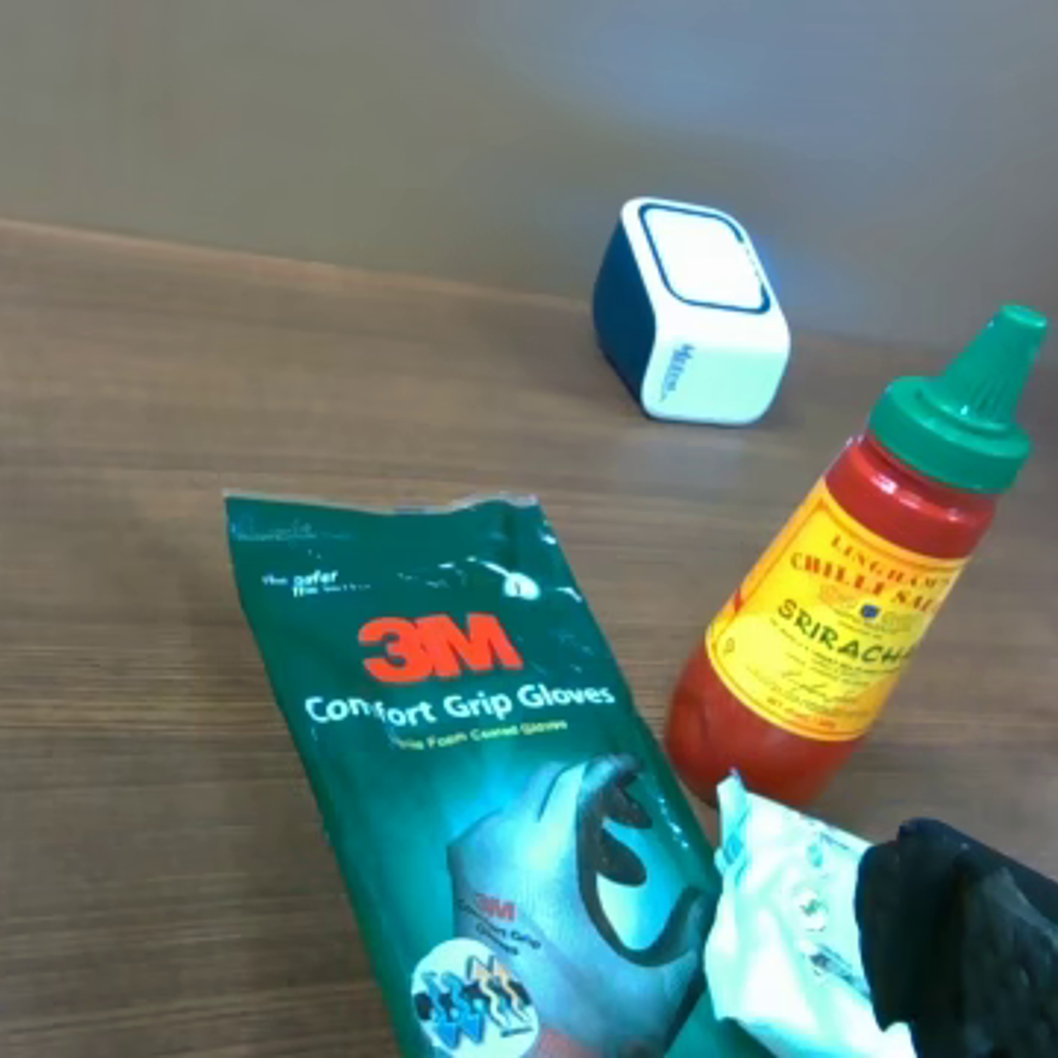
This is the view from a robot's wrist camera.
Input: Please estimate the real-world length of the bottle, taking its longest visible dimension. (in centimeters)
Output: 18.3 cm.
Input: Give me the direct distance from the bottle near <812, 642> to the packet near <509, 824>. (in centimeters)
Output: 11.0 cm.
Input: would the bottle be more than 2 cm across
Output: Yes.
